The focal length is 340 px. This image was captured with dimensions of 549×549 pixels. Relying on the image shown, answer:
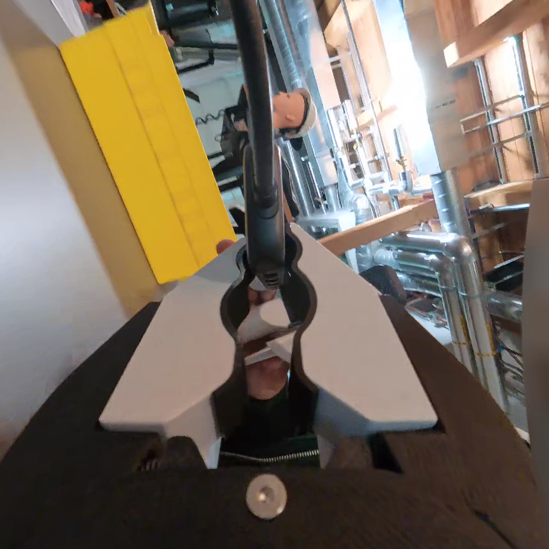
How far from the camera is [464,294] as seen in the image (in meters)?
2.681

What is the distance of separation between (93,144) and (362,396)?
0.365 metres

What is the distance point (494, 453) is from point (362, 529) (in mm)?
30

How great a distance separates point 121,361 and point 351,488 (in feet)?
0.176

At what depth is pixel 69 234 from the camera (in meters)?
0.203

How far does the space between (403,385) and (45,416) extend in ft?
0.236

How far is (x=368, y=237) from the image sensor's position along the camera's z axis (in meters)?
3.193

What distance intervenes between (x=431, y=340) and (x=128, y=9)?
13.047ft

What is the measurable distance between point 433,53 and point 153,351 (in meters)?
3.153

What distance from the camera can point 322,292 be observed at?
98 millimetres

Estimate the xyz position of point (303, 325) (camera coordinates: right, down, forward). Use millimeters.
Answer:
(7, 13, 88)

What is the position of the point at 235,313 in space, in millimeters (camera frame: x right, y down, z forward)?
(-12, 12, 101)

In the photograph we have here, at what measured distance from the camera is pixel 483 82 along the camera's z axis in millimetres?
2887

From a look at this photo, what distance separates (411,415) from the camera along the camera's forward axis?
0.217 ft

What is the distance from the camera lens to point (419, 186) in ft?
10.840

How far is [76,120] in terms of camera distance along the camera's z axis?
0.305 meters

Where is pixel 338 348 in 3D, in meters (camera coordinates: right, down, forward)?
(0.015, 0.017, 0.081)

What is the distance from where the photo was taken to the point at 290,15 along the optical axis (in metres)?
4.584
